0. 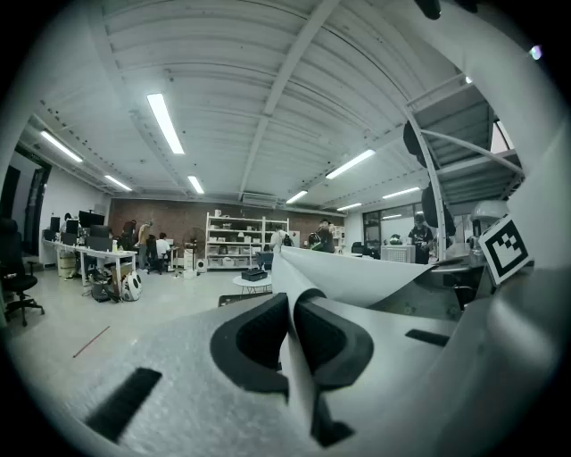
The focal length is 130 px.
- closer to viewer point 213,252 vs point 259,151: Point 259,151.
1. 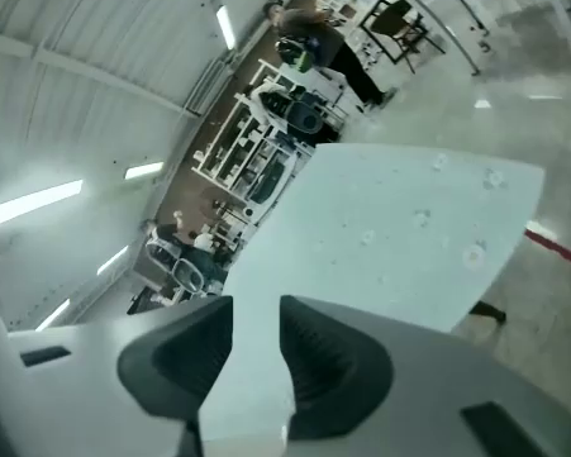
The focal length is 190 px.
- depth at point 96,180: 2.12 metres.
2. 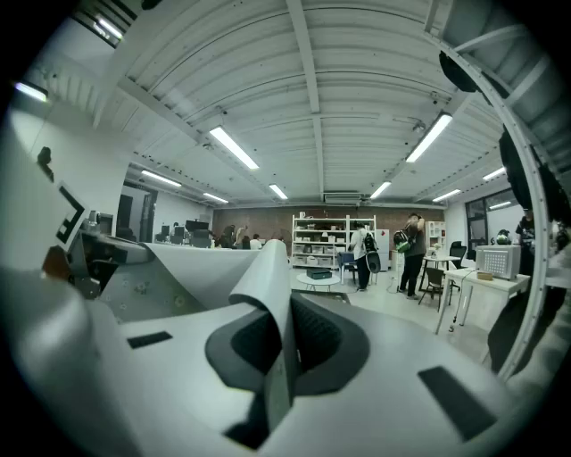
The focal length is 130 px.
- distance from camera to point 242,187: 4.61 metres.
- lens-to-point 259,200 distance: 5.60 metres.
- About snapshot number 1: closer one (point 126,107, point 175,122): Point 126,107.
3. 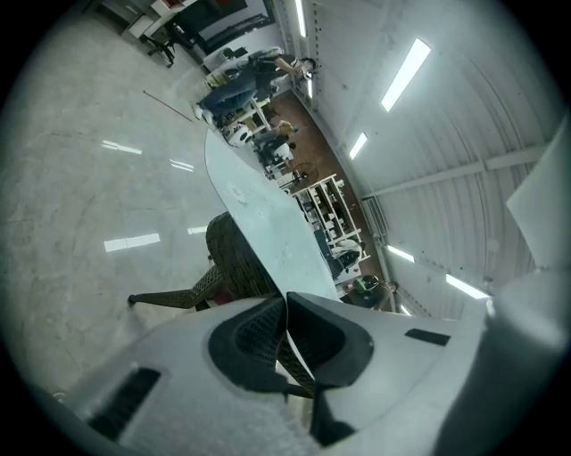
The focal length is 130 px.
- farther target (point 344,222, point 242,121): Point 344,222.
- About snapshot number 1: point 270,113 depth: 2.06 metres.
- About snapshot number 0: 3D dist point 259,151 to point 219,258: 3.63 metres.
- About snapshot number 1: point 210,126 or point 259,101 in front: Point 259,101.
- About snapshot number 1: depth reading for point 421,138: 1.14 metres.
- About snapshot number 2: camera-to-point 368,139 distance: 1.99 metres.
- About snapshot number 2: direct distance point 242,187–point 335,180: 3.21 metres.
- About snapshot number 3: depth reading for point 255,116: 2.69 metres.
